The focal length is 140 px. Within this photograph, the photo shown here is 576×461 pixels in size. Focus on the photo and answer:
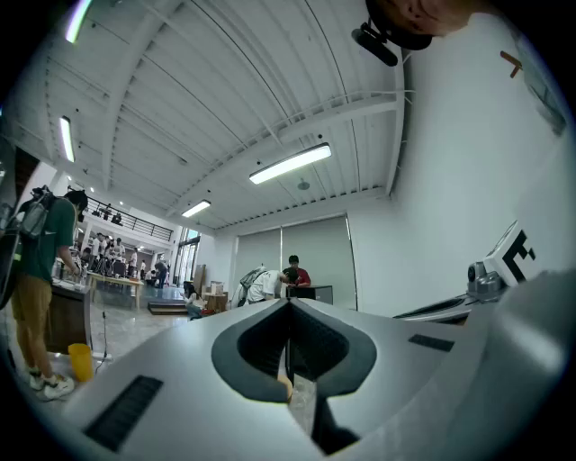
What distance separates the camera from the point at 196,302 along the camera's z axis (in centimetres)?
272.7

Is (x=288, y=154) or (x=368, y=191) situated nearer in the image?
(x=288, y=154)

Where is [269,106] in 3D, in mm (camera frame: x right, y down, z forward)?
(-197, -1415, 1193)

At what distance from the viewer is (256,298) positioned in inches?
62.90

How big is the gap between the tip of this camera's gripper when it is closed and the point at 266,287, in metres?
1.62

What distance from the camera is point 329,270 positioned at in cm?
277.3

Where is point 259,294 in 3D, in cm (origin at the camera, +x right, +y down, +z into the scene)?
(-34.7, 80.2, 160.7)

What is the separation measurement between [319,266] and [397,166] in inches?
97.70

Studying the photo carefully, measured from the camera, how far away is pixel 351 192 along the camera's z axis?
2.75 metres

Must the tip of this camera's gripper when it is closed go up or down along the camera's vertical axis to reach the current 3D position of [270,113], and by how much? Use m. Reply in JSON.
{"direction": "up", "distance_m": 1.435}

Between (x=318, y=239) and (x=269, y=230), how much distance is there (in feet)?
4.76

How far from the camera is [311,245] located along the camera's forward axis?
3138 mm

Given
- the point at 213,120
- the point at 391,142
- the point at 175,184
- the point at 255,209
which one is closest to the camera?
the point at 213,120

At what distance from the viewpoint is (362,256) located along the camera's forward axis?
2419 mm

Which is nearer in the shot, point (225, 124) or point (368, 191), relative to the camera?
point (225, 124)

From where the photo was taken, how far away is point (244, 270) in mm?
3829

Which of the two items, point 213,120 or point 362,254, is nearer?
point 213,120

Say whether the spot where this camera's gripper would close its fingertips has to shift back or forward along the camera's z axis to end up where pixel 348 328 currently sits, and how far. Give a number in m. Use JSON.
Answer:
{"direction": "back", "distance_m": 0.052}

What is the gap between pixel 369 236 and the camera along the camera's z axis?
2444mm

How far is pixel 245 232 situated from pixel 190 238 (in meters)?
2.72

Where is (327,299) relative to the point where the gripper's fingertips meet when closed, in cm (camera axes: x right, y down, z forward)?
(43.8, 69.8, 126.7)

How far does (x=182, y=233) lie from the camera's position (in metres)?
4.85

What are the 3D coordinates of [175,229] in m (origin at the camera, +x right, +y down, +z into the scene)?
(-4.709, -0.117, 4.788)

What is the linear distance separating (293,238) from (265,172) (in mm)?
2000

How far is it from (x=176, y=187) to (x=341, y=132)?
3.22 metres

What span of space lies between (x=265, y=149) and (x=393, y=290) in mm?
3075

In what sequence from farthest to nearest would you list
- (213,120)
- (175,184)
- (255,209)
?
(255,209) → (175,184) → (213,120)
